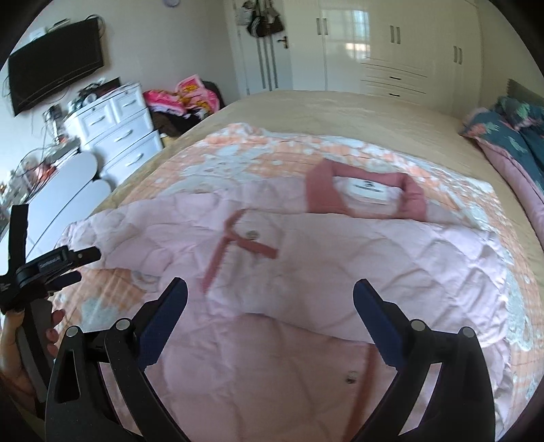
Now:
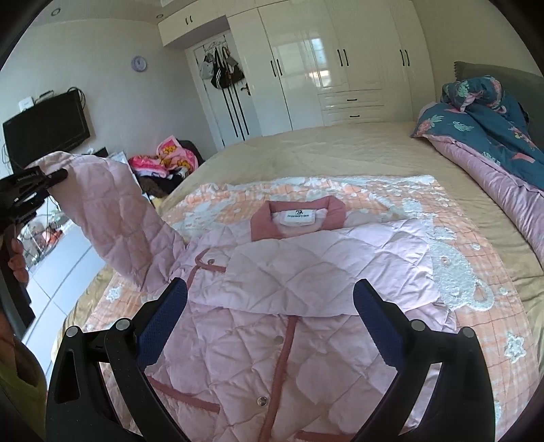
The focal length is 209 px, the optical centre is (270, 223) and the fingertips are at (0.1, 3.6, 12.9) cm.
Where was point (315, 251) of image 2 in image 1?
[407, 249]
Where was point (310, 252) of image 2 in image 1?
[402, 250]
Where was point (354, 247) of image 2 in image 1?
[452, 256]
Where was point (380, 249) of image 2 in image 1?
[474, 264]
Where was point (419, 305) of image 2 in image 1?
[497, 339]
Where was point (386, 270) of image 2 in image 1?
[481, 295]
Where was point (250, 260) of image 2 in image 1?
[318, 245]
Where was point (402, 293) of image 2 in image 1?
[490, 325]
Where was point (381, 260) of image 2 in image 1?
[476, 280]
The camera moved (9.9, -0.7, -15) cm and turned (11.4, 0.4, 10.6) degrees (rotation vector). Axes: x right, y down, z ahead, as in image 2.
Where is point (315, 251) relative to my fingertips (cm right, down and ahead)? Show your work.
Same point in image 1: (407, 249)
Lens distortion: too large to triangulate
Estimated depth ≈ 35.7 cm
Right of the camera ≈ 7.8 cm
Down from the camera ≈ 5.0 cm
From the fingertips = (right, down, depth) - fingertips = (7.8, 5.0, 35.7) - (0.1, 3.6, 12.9) = (7.7, 1.4, 22.8) cm
Would closing now pinch that exact spot? no
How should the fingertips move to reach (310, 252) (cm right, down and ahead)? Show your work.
Same point in image 1: (402, 250)
Lens distortion: too large to triangulate
Estimated depth ≈ 35.7 cm
Right of the camera ≈ 6.9 cm
Down from the camera ≈ 5.1 cm
From the fingertips = (right, down, depth) - fingertips = (6.9, 5.1, 35.7) - (0.1, 3.6, 12.9) = (6.8, 1.5, 22.8) cm
Would closing now pinch that exact spot? no
